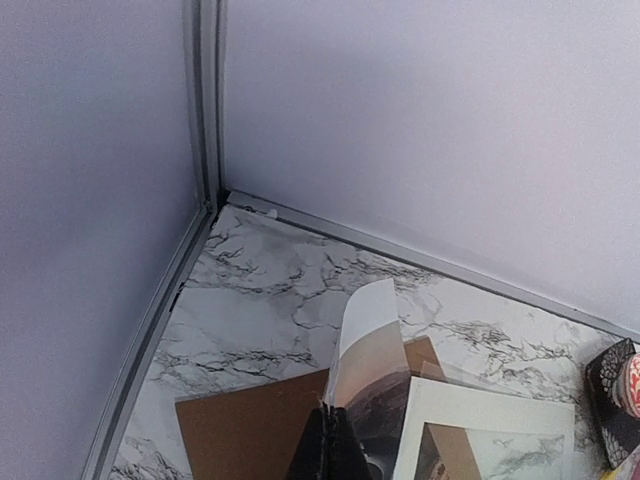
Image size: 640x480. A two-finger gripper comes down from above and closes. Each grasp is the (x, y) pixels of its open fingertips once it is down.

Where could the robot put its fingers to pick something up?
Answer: [[312, 351], [408, 333]]

